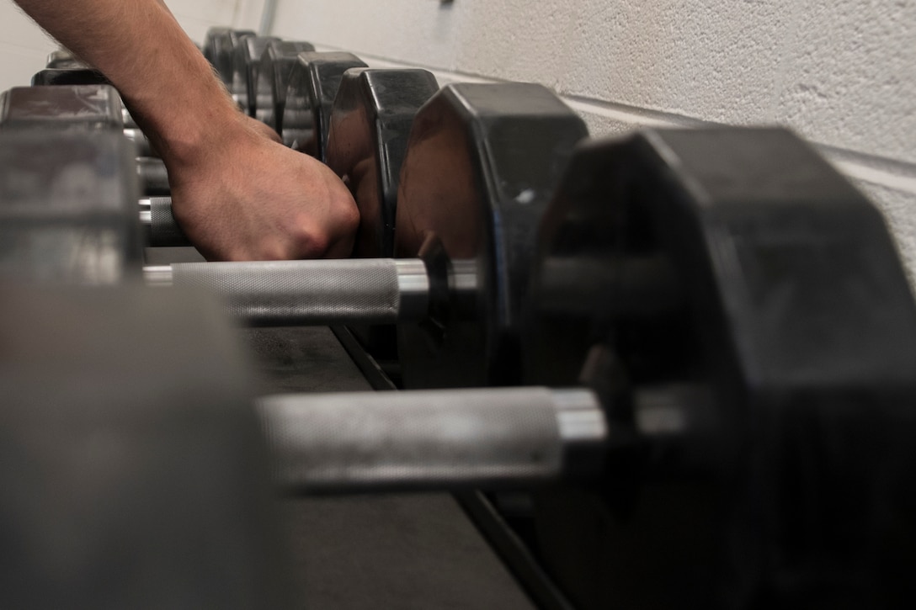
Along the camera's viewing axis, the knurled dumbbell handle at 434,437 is 21in out.
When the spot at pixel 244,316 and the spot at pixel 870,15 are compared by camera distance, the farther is the spot at pixel 244,316.
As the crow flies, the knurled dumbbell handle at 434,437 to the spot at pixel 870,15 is 9in.
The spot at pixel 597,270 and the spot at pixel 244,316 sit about 8in from each other.
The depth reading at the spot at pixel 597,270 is 22in.
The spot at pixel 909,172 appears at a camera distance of 23in.
